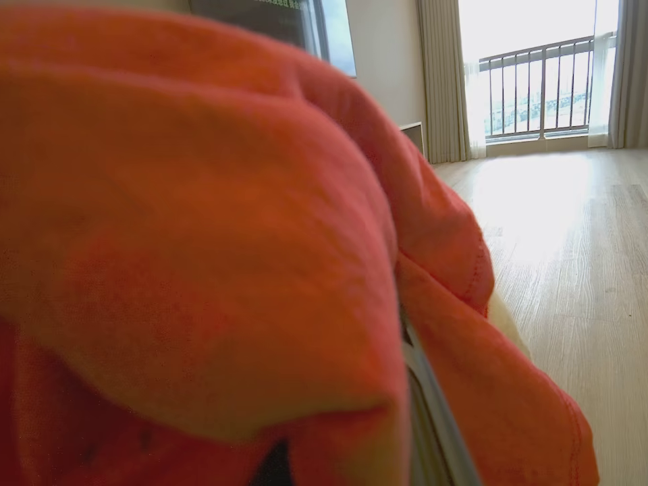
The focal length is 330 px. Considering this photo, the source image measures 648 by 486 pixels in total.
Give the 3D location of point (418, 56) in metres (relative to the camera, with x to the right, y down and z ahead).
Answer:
(0.903, -1.800, 3.095)

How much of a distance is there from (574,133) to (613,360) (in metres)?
2.884

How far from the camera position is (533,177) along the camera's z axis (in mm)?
2172

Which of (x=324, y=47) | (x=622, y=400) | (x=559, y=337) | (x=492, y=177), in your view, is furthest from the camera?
(x=492, y=177)

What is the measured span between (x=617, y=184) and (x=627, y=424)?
67.96 inches

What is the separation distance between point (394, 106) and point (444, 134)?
73.7 cm

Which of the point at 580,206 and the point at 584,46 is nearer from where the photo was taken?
the point at 580,206

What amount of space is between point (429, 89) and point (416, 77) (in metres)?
0.182

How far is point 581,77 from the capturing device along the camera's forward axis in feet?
8.697

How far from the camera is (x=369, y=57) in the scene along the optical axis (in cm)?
249.0

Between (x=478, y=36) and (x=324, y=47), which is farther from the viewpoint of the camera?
(x=478, y=36)

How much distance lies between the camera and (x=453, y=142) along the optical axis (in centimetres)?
319.8

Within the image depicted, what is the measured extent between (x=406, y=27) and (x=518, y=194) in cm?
196.1

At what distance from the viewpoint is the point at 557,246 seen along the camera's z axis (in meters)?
1.217

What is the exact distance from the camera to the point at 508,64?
2929 millimetres

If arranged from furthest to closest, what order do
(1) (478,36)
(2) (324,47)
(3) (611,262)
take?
(1) (478,36)
(2) (324,47)
(3) (611,262)

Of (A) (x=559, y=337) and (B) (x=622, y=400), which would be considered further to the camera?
(A) (x=559, y=337)

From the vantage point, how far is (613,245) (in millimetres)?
1126

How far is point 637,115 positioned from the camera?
7.646 ft

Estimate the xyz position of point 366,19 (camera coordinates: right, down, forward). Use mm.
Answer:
(317, -1661, 2424)

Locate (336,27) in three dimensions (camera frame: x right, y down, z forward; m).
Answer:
(0.079, -1.356, 2.072)

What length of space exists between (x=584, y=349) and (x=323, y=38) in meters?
2.056

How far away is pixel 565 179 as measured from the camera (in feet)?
6.445
